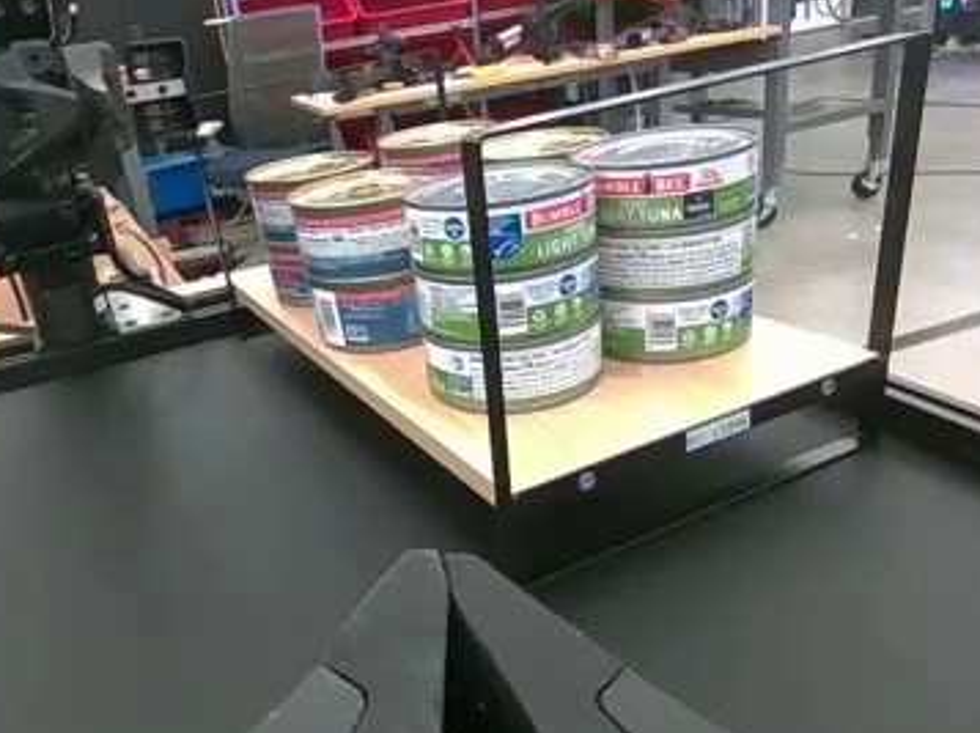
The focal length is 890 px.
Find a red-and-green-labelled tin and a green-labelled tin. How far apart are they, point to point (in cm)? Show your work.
Red-and-green-labelled tin: at (676, 171), depth ≈ 38.2 cm
Green-labelled tin: at (695, 328), depth ≈ 40.9 cm
Gap in the image plane ≈ 6.7 cm
Depth gap = 40.9 − 38.2 = 2.7 cm
Straight-line distance = √(gap in the image plane² + depth gap²) = √(6.7² + 2.7²) = 7.2 cm
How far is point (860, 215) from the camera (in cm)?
335.0
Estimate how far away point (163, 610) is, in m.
0.385
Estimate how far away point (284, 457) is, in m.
0.497
